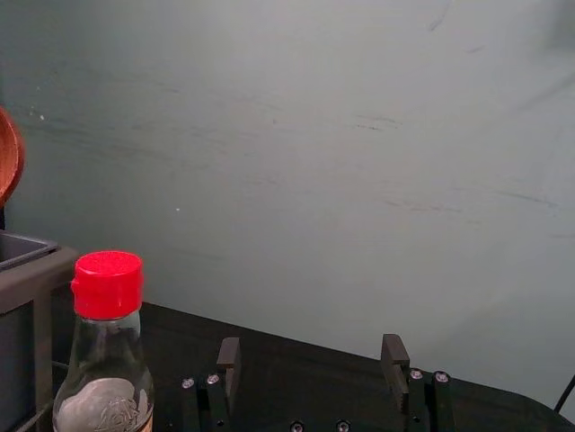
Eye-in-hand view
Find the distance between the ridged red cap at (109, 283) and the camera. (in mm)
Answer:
161 mm
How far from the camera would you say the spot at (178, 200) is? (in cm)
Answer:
73.6 cm
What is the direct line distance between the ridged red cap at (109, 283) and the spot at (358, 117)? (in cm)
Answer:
56.2 cm
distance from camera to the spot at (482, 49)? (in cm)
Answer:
58.1 cm
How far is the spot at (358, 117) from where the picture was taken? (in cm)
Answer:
63.7 cm
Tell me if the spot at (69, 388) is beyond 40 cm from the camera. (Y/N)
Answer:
N
